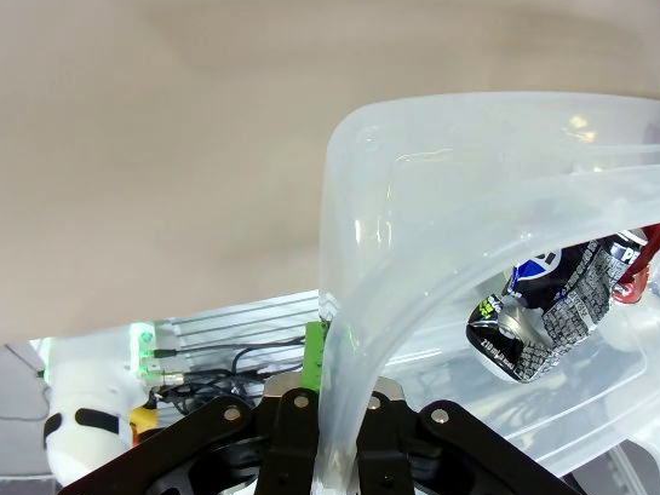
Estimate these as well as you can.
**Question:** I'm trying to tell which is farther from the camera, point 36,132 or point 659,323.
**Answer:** point 659,323

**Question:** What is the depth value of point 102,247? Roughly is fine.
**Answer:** 14 inches

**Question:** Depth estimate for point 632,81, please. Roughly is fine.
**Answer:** 15 inches

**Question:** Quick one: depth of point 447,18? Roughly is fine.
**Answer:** 12 inches

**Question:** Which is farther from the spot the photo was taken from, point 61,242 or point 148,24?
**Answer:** point 61,242

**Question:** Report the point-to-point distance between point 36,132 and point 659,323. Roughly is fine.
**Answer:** 32 inches

